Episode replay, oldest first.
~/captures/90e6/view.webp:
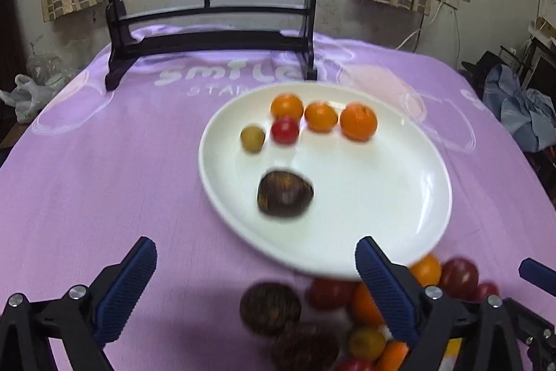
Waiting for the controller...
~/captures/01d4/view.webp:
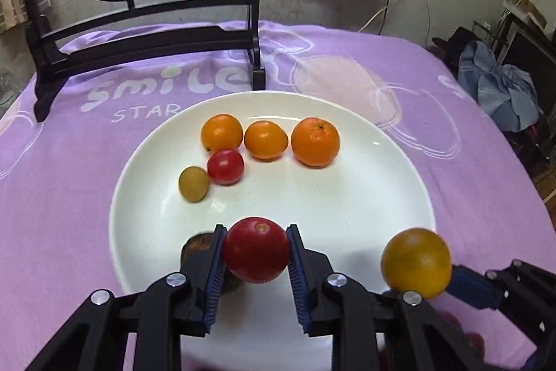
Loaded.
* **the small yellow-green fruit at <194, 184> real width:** 2.6 cm
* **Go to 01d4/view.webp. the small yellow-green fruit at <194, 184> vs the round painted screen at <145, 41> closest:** the small yellow-green fruit
